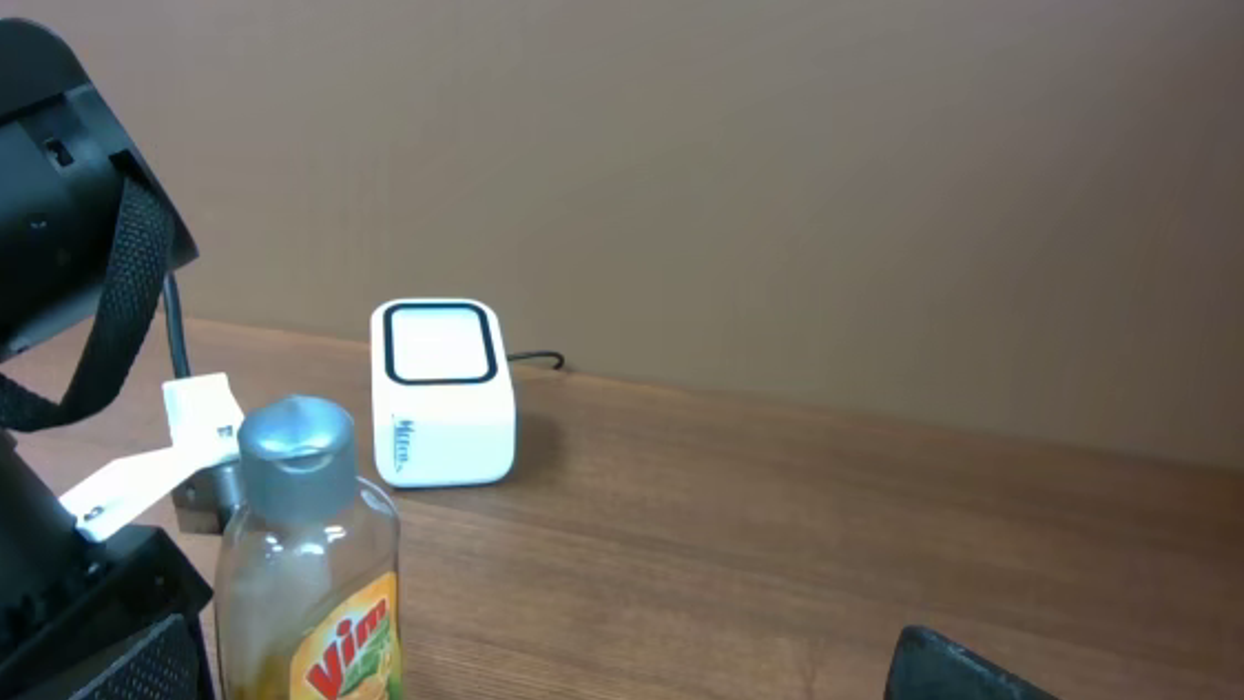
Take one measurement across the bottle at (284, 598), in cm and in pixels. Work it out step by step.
Actual size: about 5.3 cm
Edge pixels: (215, 601), (397, 595)
Size in pixels = sqrt((397 - 215)^2 + (601 - 595)^2) = 182 px
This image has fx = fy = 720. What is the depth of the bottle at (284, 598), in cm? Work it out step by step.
Depth = focal length * actual size / size in pixels = 720 * 5.3 / 182 = 21.0 cm
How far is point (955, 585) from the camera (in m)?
0.405
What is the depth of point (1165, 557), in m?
0.444
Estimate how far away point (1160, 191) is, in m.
0.492
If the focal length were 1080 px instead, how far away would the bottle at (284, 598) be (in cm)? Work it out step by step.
Depth = focal length * actual size / size in pixels = 1080 * 5.3 / 182 = 31.5 cm
